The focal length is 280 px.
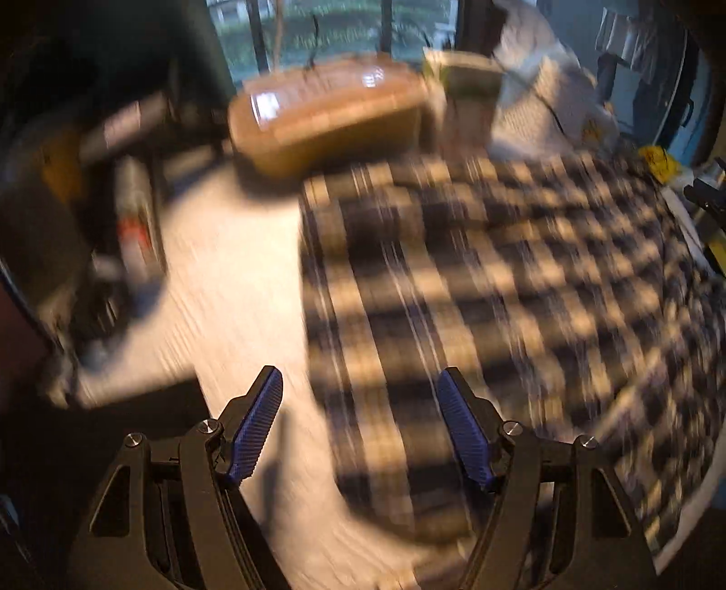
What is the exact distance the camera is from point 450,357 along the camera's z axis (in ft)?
0.428

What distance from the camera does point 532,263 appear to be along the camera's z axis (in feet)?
0.507

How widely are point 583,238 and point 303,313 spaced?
0.694 ft

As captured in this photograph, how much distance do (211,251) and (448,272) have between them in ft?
0.532

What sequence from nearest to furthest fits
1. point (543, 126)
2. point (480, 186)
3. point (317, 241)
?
1. point (317, 241)
2. point (480, 186)
3. point (543, 126)

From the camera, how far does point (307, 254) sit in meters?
0.167

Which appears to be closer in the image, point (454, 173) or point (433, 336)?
point (433, 336)

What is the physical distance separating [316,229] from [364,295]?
0.048 metres

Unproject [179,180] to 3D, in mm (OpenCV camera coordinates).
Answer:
(-195, -130, 234)

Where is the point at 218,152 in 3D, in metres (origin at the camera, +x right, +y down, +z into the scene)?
(-0.163, -0.171, 0.258)

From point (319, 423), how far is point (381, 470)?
38 mm

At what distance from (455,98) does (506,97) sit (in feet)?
0.530

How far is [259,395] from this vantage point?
0.093 metres

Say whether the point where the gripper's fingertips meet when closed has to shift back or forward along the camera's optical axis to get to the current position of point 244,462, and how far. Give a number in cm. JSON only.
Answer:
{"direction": "back", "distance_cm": 6.0}

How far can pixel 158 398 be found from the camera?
12.0cm

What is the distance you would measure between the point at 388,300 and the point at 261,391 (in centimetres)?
8.3

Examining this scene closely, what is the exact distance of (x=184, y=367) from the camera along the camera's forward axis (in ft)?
0.447

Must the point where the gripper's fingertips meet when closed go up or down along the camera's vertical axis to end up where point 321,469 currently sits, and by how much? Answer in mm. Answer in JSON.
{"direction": "down", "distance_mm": 44}

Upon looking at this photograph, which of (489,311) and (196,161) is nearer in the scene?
(489,311)

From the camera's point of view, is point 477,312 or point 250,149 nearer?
point 477,312

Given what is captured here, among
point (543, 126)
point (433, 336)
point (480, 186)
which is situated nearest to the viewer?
point (433, 336)

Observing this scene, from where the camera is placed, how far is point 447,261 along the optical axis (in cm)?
16.0

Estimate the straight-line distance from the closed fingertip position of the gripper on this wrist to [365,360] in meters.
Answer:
0.007

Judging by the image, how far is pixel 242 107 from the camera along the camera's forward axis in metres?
0.185

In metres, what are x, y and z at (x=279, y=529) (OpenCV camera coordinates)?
(-0.039, 0.109, 0.095)

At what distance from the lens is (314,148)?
188 mm

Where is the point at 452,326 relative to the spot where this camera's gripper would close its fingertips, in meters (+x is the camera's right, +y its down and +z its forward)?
(0.048, -0.022, 0.008)
